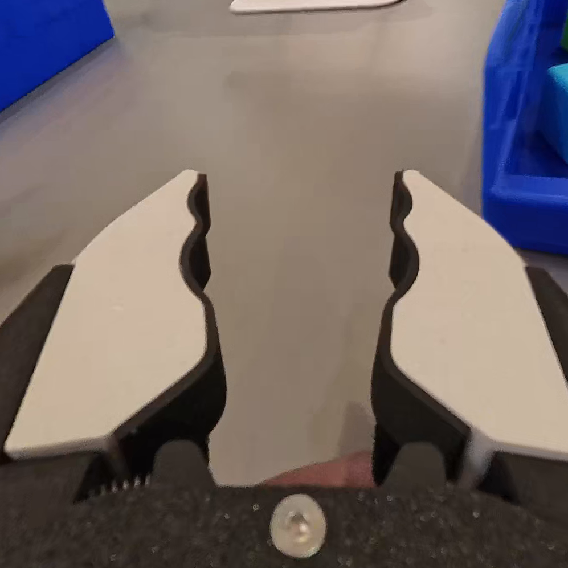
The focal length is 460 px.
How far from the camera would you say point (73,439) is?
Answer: 0.067 m
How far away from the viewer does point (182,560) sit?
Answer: 0.052 m
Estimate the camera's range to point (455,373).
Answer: 0.072 m
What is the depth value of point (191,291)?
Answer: 0.086 m
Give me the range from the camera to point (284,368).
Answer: 0.215 m
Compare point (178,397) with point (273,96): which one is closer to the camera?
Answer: Point (178,397)
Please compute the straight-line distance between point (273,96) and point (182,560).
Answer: 0.370 m
